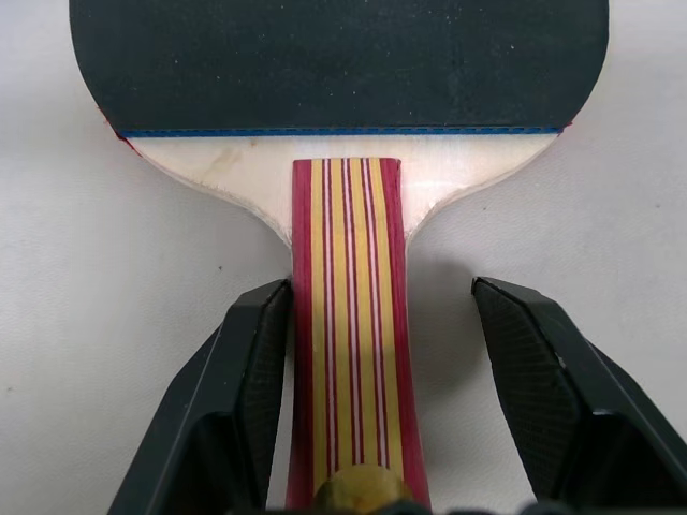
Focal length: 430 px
**How far does the camera sit from the point at (364, 91)? Roughly is fine. Reply in plain English.**
The depth at the point at (364, 91) is 10 centimetres.

**How far does the camera sit from the point at (613, 235)? Roughly is fine. Reply in plain English.**
The depth at the point at (613, 235) is 11 centimetres.

**How far does the camera sit from the point at (340, 426)? Roughly is fine. Reply in plain English.**
The depth at the point at (340, 426) is 8 centimetres.

**How far does the camera sit from the point at (304, 73)? Roughly is fine. Reply in plain English.**
The depth at the point at (304, 73) is 10 centimetres.

**How far does the camera sit from the point at (243, 87)? Roughly is fine. Reply in plain English.**
The depth at the point at (243, 87) is 10 centimetres.

**How far does the camera sit from the point at (588, 312)? Roughly is fine. Reply in plain English.**
The depth at the point at (588, 312) is 11 centimetres.

